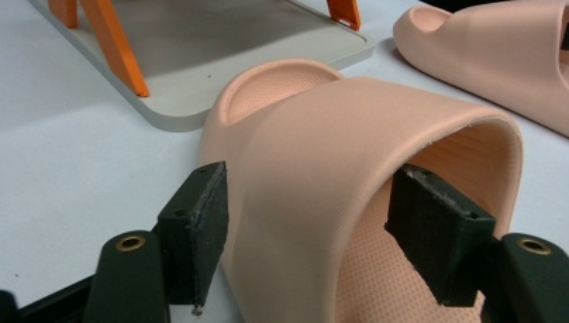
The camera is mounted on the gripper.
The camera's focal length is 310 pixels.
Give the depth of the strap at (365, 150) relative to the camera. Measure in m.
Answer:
0.083
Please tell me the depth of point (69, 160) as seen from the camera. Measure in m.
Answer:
0.157
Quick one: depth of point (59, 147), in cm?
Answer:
16.2
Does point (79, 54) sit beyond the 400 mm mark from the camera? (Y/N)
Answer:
N.
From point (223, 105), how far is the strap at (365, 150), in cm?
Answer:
9.6
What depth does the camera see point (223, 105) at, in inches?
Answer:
6.3
